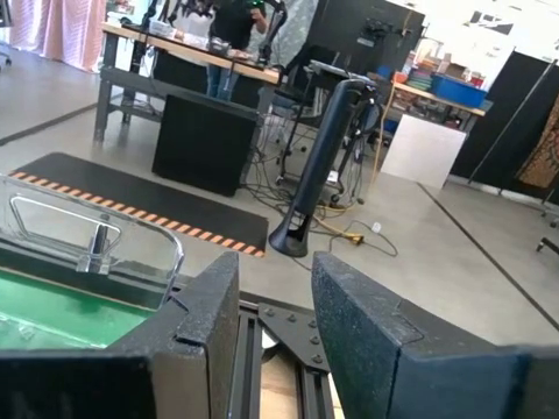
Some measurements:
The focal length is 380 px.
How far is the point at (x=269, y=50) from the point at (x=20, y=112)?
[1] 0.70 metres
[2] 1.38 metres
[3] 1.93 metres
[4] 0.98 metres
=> [3]
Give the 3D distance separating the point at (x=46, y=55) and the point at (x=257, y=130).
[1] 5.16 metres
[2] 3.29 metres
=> [2]
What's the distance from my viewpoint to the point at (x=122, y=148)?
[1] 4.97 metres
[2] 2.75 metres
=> [2]
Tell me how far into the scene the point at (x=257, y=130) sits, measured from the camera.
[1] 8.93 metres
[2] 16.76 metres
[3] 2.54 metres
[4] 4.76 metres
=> [3]
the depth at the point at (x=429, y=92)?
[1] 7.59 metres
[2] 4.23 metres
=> [2]
